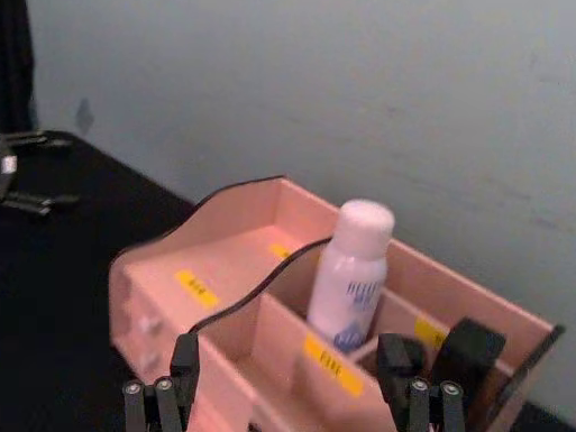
From the camera's point of view, is the spot at column 111, row 330 more than 20 centimeters away? Answer: Yep
From the camera's point of view, is the spot at column 373, row 132 more than 100 centimeters away? Answer: Nope
From the camera's point of view, is the spot at column 219, row 29 more than 100 centimeters away? Answer: Nope
From the camera's point of view, is the spot at column 119, row 294 more than 90 centimeters away? Answer: Nope
From the camera's point of view, is the spot at column 318, row 310 more than 20 centimeters away? Answer: Yep
From the camera's point of view, is the spot at column 43, row 73 more than 40 centimeters away? Answer: Yep
